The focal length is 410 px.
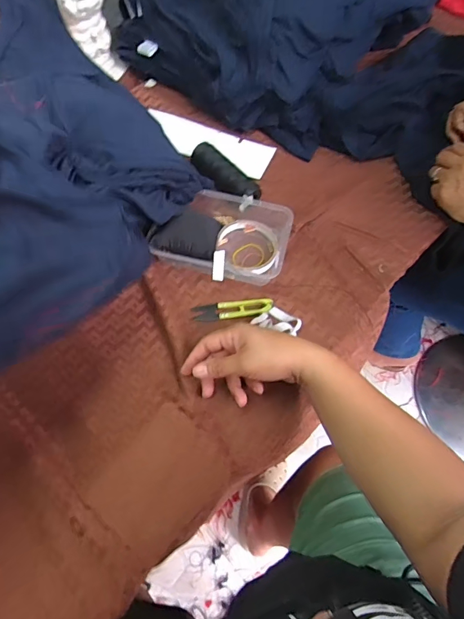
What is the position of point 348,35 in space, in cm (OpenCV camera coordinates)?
(17.9, -42.1, 63.6)

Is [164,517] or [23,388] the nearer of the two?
[164,517]

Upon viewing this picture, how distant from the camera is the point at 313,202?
614 mm

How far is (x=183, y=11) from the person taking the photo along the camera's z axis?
25.00 inches

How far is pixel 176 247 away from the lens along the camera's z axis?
516 millimetres

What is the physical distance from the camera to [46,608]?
34.4cm

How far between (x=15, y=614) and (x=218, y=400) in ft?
0.818

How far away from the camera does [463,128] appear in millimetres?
640

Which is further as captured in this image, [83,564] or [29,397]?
[29,397]

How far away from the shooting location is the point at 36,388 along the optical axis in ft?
1.494

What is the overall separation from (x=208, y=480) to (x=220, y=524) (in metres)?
0.672

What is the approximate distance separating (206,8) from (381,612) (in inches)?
29.73

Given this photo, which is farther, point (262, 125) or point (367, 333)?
point (262, 125)

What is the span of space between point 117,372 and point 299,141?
44.9 cm

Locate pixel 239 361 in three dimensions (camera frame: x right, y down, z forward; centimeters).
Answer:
(0.8, 5.2, 41.1)

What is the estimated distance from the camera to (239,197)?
56.2cm

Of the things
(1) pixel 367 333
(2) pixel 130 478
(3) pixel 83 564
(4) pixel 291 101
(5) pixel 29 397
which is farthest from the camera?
(4) pixel 291 101

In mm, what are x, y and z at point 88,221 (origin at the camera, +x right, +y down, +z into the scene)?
(-137, -83, 393)

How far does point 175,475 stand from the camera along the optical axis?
0.405 metres

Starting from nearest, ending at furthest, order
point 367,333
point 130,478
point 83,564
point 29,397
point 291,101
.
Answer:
point 83,564, point 130,478, point 29,397, point 367,333, point 291,101

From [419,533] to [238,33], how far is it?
662mm

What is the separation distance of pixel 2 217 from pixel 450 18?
0.982 metres

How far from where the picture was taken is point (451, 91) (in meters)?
0.647
